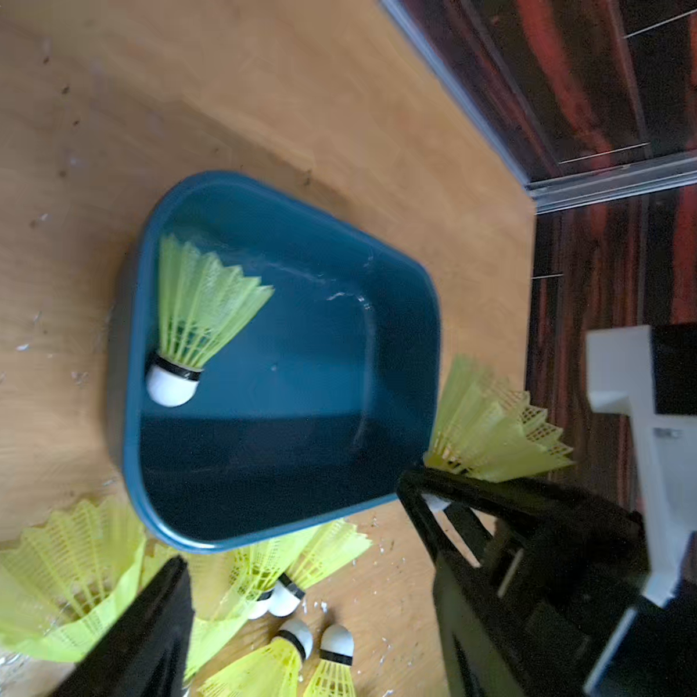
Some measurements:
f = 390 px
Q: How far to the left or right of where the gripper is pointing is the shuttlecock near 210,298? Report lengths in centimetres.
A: My estimate is 4.6 cm to the left.
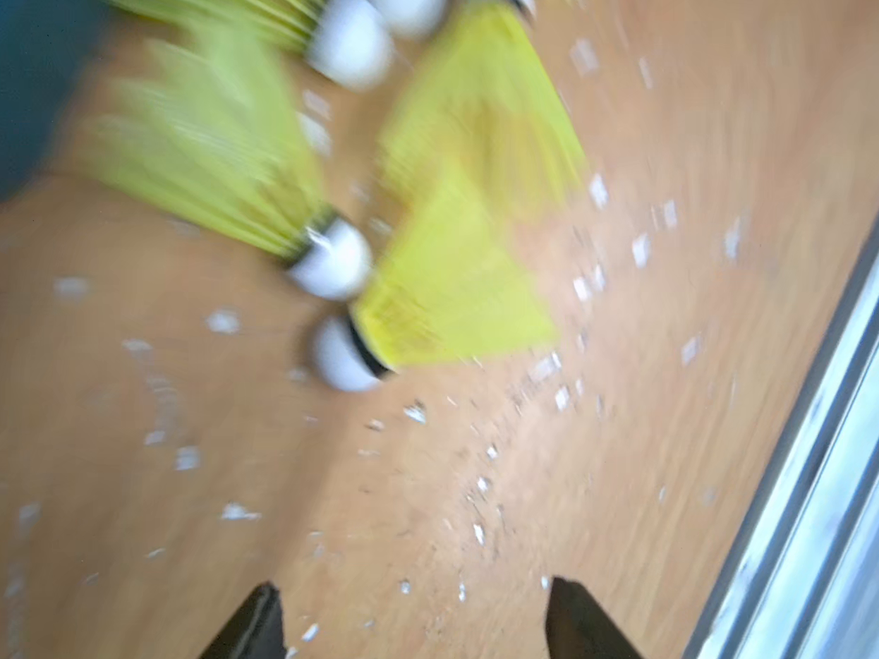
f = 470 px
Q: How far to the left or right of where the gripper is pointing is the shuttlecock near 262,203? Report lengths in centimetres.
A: My estimate is 4.3 cm to the left.
